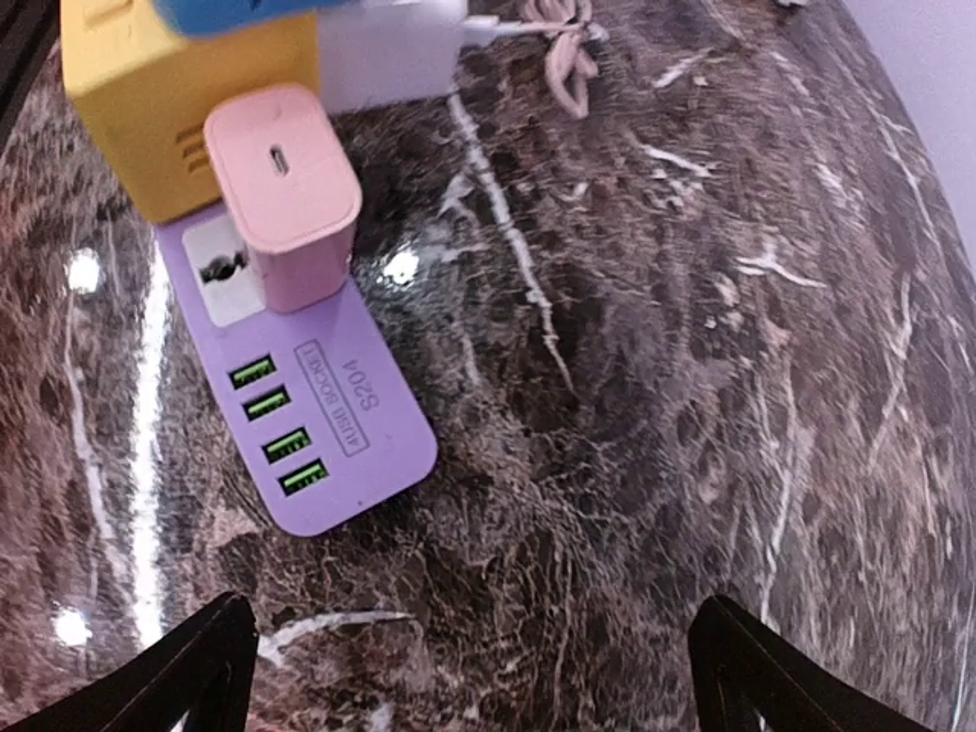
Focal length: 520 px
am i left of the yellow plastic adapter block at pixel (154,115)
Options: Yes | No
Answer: No
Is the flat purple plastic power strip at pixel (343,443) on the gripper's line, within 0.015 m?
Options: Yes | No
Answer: No
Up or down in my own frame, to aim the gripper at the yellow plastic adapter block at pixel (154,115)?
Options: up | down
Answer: up
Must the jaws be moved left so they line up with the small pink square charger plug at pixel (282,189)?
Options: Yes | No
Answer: Yes
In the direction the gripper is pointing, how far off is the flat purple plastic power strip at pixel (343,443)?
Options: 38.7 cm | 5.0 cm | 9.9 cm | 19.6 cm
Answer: 5.0 cm
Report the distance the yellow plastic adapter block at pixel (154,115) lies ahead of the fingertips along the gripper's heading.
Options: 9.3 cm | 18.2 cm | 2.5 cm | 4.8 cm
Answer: 4.8 cm
